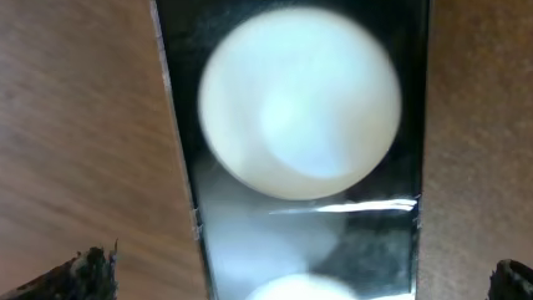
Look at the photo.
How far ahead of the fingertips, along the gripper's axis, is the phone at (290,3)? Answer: 1.6 inches
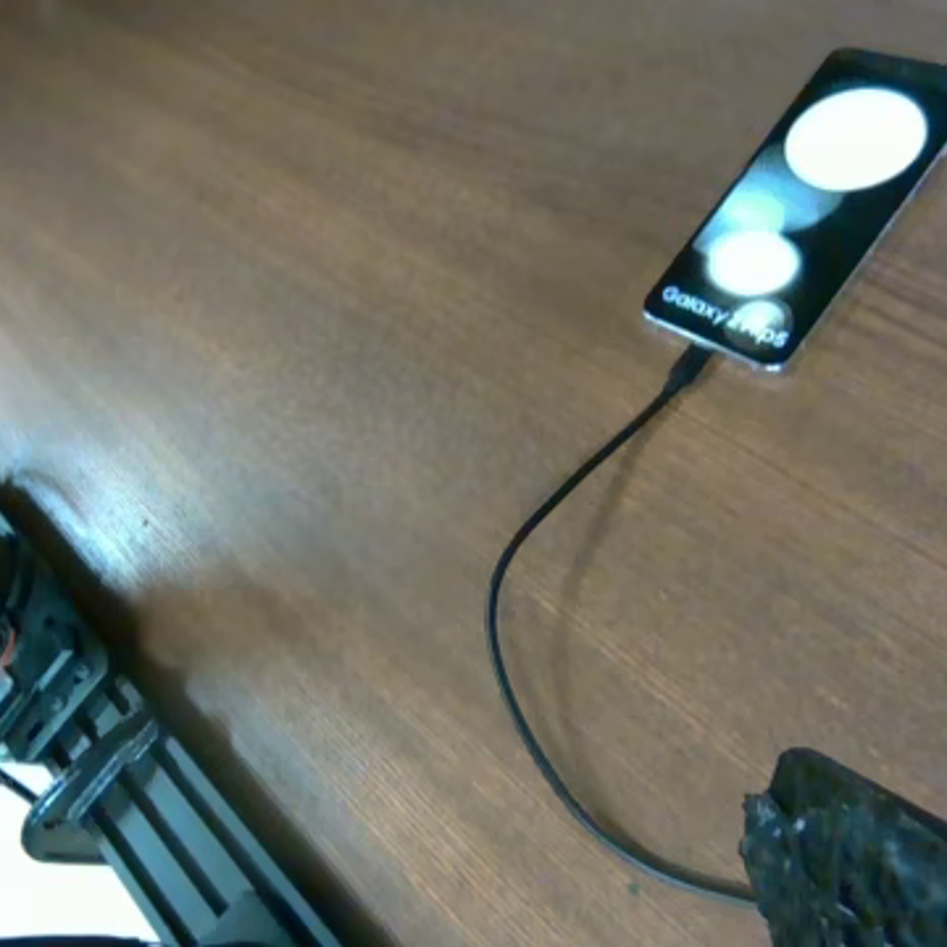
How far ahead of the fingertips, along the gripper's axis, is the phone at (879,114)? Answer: 14.0 inches
